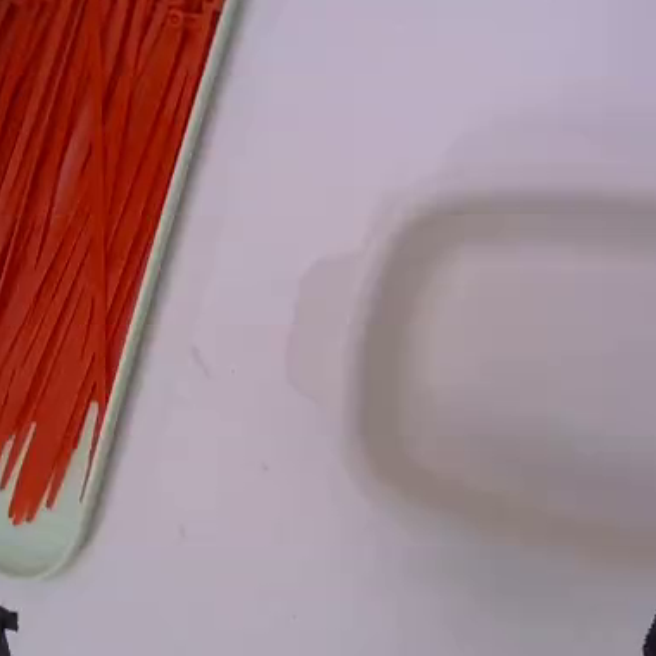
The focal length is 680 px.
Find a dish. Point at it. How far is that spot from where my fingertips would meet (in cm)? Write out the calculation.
Where the fingertips would meet: at (333, 636), depth ≈ 9.5 cm
Dish: at (603, 382), depth ≈ 27.9 cm
Ahead = object depth - fingertip depth = 27.9 - 9.5 = 18.4 cm
Right of the fingertips ≈ 11.3 cm
Down from the fingertips ≈ -3.7 cm
Distance = sqrt(ahead^2 + right^2 + down^2) = sqrt(18.4^2 + 11.3^2 + (-3.7)^2) = 21.9 cm
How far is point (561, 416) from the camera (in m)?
0.282
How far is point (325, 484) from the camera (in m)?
0.306
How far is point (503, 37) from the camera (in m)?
0.306
